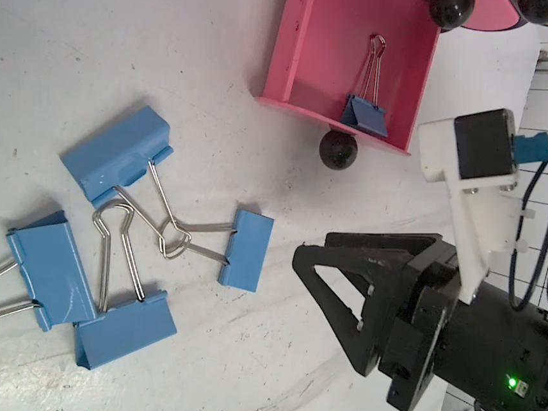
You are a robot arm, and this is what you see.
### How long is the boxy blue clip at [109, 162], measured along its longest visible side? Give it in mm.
~52 mm

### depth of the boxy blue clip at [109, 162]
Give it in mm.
~219 mm

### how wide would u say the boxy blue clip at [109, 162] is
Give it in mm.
~31 mm

